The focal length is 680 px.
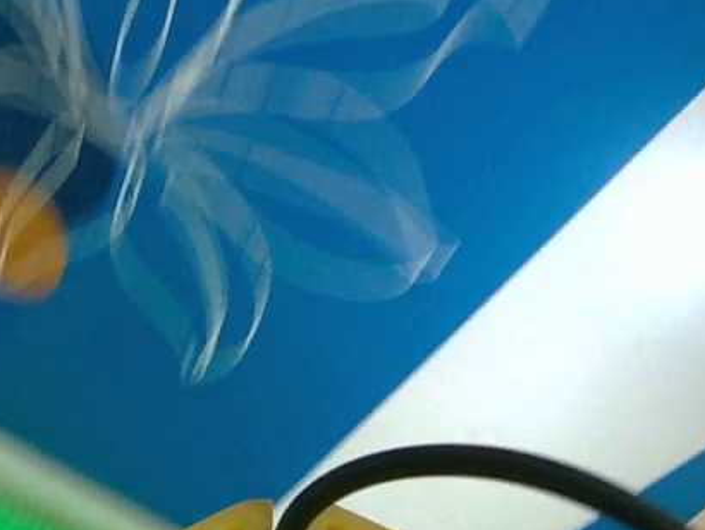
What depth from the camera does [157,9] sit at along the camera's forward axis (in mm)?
239

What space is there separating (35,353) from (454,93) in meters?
0.24

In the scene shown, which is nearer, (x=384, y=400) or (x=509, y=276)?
(x=509, y=276)

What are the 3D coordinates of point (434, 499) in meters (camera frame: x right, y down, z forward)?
(0.041, 0.120, 0.348)

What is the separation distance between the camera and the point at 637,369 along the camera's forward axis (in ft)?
0.97

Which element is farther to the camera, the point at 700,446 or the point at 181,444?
the point at 181,444

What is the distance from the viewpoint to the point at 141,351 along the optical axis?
12.61 inches

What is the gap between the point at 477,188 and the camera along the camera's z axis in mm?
262

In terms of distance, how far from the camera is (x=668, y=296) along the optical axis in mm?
277

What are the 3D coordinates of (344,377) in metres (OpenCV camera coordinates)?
(-0.004, 0.052, 0.314)

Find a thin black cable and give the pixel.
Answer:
(499, 468)

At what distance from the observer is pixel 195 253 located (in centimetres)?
28.9

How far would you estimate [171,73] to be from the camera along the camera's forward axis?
250 mm

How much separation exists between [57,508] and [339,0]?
13.01 inches

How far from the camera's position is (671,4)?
0.23m

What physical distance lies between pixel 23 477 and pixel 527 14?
0.36 meters

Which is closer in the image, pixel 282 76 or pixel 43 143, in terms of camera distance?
pixel 282 76

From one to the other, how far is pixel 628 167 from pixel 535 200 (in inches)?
1.29
